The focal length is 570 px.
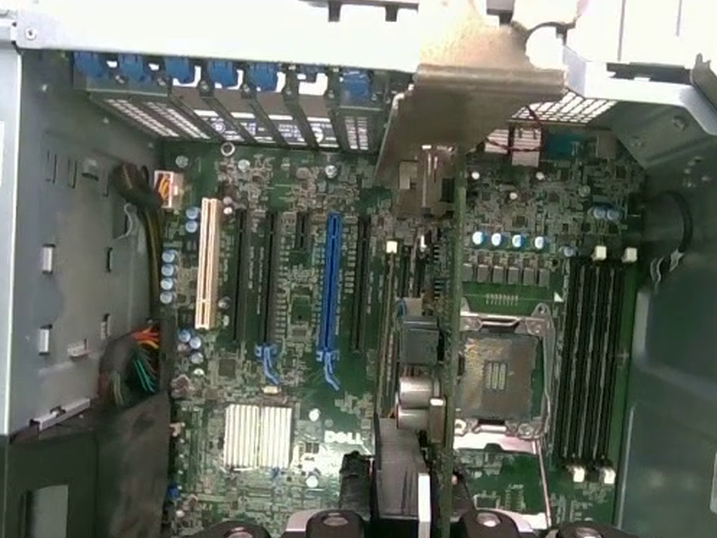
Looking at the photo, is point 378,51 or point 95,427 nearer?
point 378,51

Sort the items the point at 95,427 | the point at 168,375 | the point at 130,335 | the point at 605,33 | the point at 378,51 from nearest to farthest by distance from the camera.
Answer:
1. the point at 378,51
2. the point at 95,427
3. the point at 130,335
4. the point at 168,375
5. the point at 605,33

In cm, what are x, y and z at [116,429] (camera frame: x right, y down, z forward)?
(-12.4, 8.2, 28.9)

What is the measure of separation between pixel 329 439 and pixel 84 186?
216 mm

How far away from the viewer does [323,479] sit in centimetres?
38.1

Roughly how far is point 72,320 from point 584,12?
38.3 centimetres

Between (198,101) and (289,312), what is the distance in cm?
14.8

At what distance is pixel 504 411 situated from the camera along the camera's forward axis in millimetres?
377

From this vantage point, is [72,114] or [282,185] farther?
[282,185]

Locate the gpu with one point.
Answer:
(442,365)

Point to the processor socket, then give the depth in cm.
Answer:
[496,365], 37.7 cm

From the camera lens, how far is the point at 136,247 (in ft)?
1.198

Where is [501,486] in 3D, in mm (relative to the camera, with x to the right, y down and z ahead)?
(98, 149, 378)

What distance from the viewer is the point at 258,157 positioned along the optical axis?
38.5 centimetres

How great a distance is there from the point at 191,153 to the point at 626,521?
37.9 centimetres

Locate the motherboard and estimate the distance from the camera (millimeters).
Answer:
(289, 365), 382 millimeters

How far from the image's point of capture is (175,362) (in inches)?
15.00

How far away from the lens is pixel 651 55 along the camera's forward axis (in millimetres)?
247

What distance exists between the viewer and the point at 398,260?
0.376 meters

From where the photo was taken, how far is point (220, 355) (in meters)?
0.383
